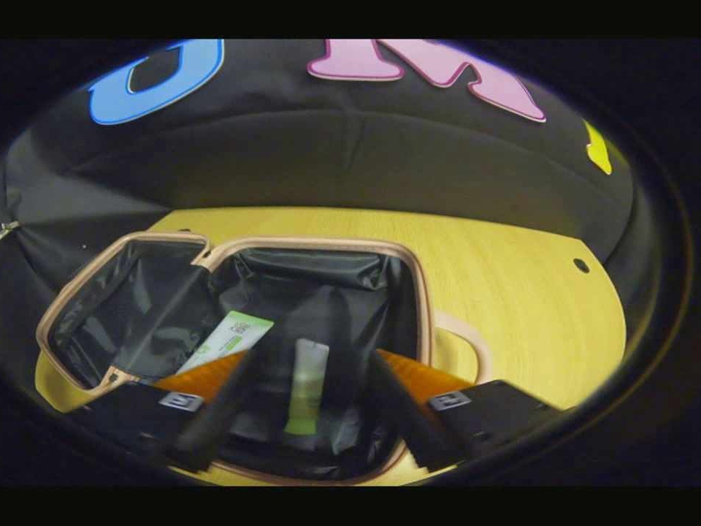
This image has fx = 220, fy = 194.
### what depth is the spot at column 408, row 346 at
roughly 17.3cm

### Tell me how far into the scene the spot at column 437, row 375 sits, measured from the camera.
roughly 10.2cm

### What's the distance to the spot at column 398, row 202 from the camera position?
roughly 39.8cm

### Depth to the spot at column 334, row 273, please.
roughly 25.0cm

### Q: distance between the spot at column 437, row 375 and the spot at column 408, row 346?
roughly 7.1cm

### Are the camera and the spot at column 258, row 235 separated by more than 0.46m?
no

